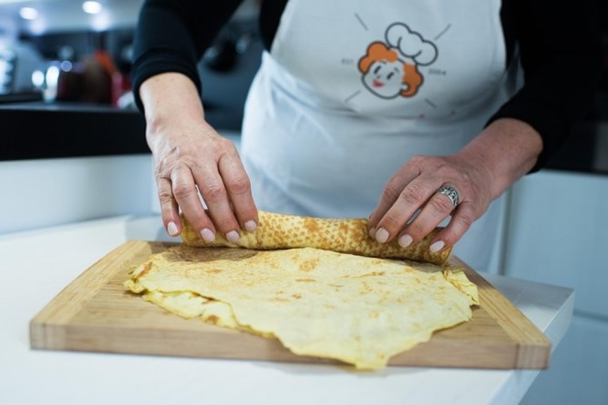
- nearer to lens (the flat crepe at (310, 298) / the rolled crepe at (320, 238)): The flat crepe
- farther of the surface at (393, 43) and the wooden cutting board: The surface at (393, 43)
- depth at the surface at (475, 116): 100.2 cm
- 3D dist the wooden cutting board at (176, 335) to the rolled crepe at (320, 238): 22.4 cm
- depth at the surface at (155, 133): 82.4 cm
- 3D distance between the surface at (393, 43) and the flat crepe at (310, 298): 36.2 cm
